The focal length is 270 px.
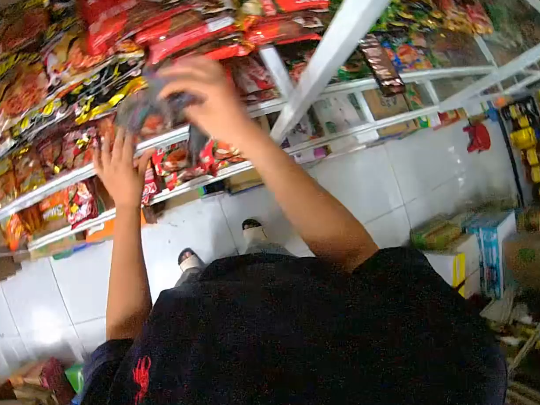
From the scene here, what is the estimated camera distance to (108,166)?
36.5 centimetres

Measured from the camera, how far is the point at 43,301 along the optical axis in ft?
3.333

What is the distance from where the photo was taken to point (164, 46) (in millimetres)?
319

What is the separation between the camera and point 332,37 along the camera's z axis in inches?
9.75

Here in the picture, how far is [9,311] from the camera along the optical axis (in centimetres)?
93.0

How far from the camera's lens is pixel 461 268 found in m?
0.969

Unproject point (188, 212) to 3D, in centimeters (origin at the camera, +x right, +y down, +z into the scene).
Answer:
(-37.8, 4.8, 121.1)

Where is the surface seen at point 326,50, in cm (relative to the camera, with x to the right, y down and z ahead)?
(7.0, -17.1, 26.9)

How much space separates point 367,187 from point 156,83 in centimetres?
143.5

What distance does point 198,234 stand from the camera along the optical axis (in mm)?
1220

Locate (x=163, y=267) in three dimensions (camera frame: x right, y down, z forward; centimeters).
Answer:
(-50.2, 31.6, 119.5)

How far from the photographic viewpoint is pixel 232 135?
30.2 centimetres

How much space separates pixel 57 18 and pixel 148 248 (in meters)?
1.107

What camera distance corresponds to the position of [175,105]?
0.903 feet

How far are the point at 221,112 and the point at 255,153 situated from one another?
0.197ft

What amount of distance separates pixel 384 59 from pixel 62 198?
0.925m
